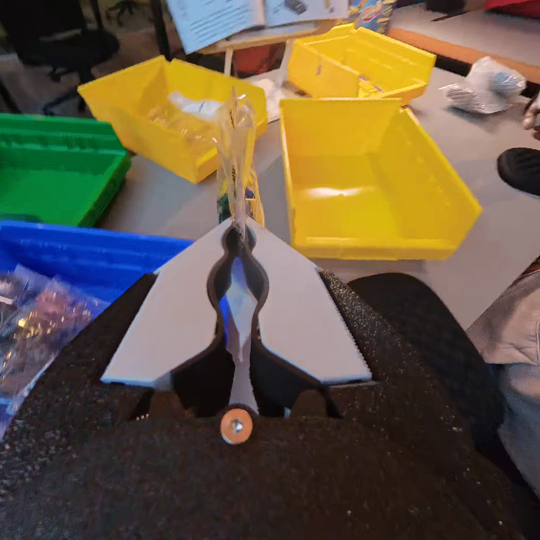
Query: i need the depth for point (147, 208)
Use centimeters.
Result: About 44.4 cm.
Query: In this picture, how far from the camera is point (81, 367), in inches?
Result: About 2.5 in.
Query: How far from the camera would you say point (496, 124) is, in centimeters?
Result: About 65.3 cm.
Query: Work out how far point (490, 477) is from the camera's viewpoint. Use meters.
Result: About 0.337 m.
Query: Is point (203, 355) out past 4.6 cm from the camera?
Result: Yes.
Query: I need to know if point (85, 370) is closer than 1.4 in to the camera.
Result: No.
